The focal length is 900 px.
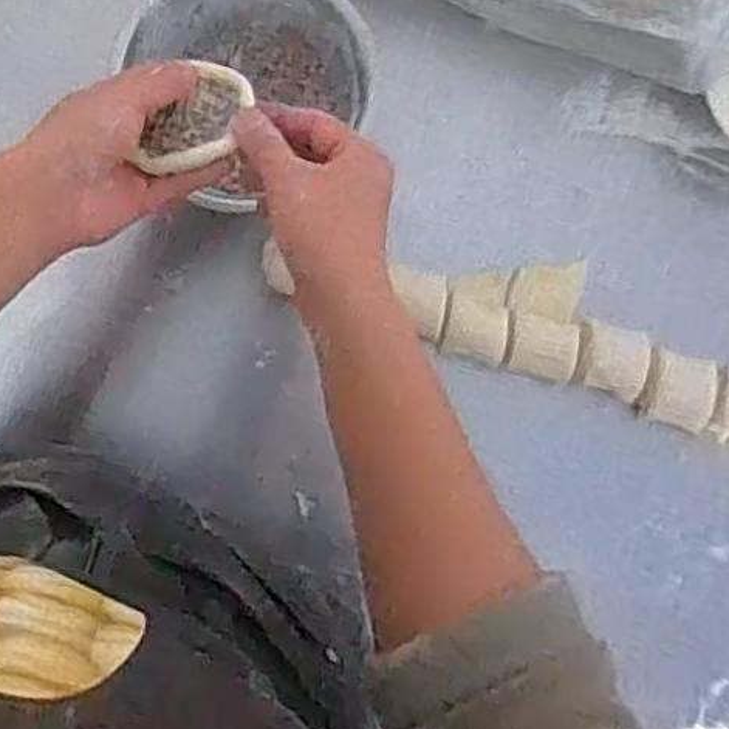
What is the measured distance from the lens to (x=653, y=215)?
2.626 ft

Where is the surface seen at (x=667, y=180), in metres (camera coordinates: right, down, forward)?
(0.258, -0.162, 0.802)

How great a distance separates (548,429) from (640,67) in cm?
30.1

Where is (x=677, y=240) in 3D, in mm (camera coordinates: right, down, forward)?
(260, -110, 800)

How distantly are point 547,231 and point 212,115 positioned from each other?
36.7 centimetres

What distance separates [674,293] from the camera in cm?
79.5

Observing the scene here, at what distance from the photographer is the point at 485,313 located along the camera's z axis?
0.742 meters

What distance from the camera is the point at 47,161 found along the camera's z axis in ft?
1.471

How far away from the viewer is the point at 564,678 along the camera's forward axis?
426mm

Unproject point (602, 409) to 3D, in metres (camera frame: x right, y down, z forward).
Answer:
(0.185, 0.029, 0.775)

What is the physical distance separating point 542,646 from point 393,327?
15.3 cm

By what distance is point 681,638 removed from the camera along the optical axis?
0.791 m

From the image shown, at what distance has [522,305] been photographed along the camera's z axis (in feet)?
2.482

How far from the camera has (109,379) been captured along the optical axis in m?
1.027

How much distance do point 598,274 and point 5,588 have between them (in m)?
0.582

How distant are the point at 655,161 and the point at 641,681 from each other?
0.413 metres

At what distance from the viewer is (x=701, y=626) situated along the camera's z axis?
2.597 feet

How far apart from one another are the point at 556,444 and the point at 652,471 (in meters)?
0.075
